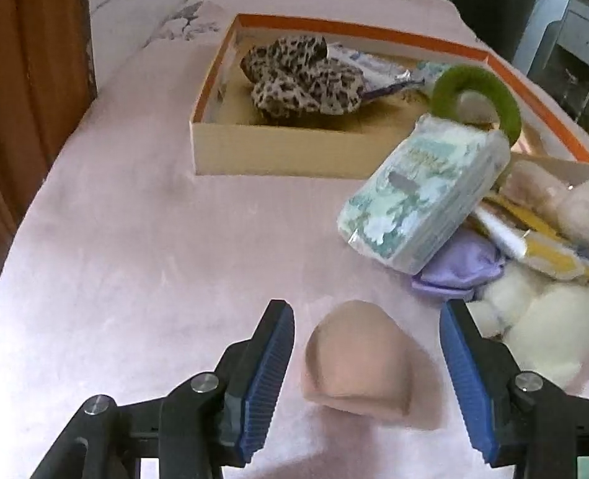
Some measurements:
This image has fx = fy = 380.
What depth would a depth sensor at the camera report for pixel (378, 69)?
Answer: about 276 mm
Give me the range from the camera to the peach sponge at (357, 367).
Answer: about 117 mm
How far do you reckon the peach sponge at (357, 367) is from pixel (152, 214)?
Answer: about 132 mm
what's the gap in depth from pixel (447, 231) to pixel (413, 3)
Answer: about 482 mm
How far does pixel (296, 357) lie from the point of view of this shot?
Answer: about 147 mm
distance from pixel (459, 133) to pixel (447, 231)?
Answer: about 47 mm
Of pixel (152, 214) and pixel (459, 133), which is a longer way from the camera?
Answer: pixel (152, 214)
